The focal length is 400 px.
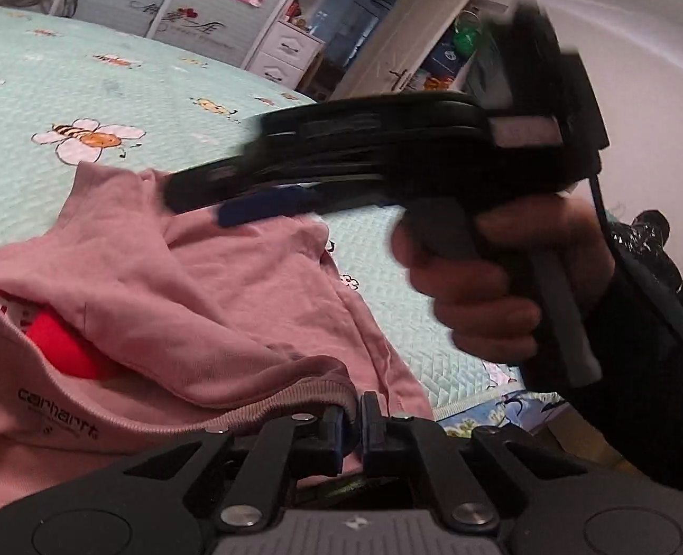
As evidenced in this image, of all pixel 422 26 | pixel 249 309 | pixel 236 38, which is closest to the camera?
pixel 249 309

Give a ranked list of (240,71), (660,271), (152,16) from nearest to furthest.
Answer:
(660,271)
(240,71)
(152,16)

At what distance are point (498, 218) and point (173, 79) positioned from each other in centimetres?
102.2

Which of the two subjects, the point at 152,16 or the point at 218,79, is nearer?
the point at 218,79

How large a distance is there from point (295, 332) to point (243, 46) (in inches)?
97.47

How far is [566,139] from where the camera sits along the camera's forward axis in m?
0.13

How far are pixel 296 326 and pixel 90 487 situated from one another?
0.928ft

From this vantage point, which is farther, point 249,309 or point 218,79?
point 218,79

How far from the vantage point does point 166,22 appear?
1824mm

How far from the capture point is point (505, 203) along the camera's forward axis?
0.472 feet

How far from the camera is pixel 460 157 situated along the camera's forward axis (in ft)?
0.42

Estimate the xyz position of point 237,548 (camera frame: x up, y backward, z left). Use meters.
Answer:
(-0.044, -0.052, 0.018)

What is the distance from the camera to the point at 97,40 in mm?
870

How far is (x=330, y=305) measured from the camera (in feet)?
1.26

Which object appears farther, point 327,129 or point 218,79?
point 218,79

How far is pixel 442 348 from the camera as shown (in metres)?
0.48

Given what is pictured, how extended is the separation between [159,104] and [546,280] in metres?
0.77

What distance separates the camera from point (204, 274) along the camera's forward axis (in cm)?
32.8

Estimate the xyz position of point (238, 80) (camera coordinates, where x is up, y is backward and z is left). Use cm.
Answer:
(70.9, -125.2, 37.0)

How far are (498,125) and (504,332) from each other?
8.9cm

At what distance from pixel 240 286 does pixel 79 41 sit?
105.9 cm

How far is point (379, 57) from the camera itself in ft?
9.92

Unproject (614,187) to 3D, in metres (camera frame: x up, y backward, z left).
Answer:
(0.526, -1.757, -1.493)
